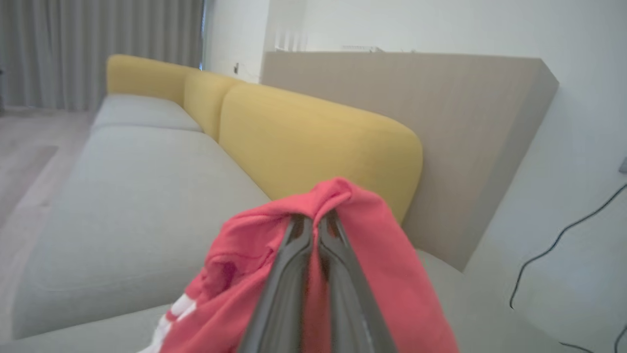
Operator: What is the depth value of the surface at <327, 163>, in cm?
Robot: 63.6 centimetres
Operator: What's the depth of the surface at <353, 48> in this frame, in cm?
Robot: 133.8 centimetres
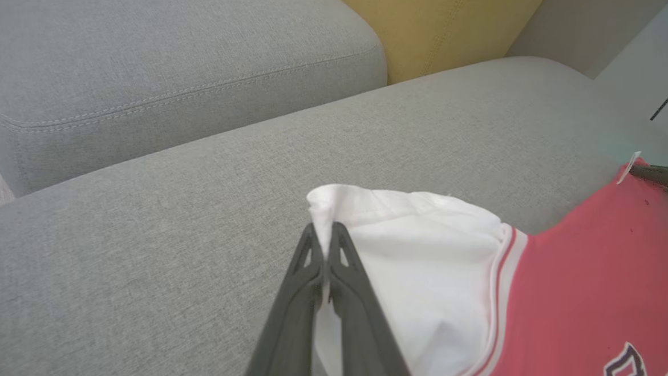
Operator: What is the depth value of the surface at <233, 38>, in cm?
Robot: 36.4 centimetres
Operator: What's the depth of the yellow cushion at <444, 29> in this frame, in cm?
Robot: 48.3 centimetres
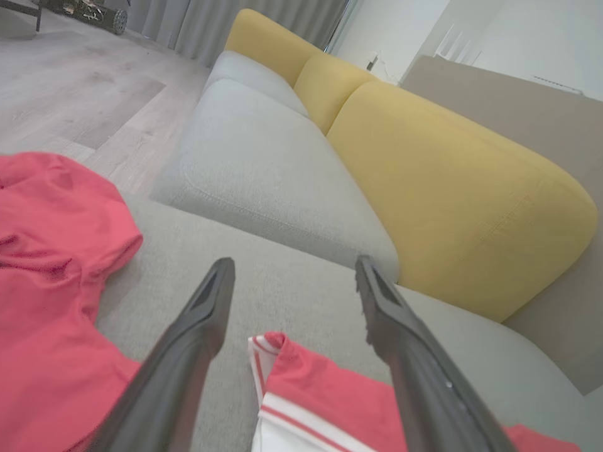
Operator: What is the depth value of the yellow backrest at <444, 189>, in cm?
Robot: 76.7 centimetres
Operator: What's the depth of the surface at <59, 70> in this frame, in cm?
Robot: 144.2 centimetres
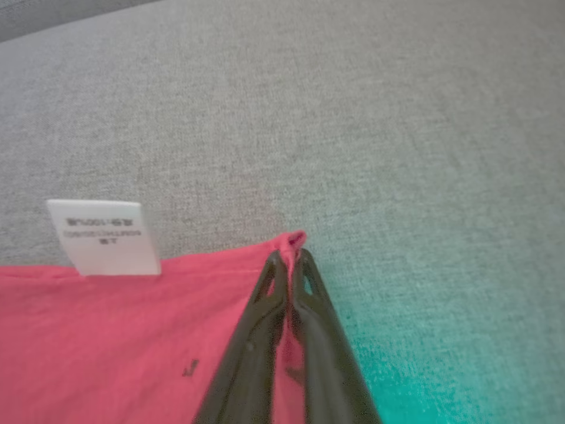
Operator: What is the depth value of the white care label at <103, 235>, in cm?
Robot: 9.2 centimetres
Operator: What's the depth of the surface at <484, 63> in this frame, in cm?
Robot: 15.0 centimetres
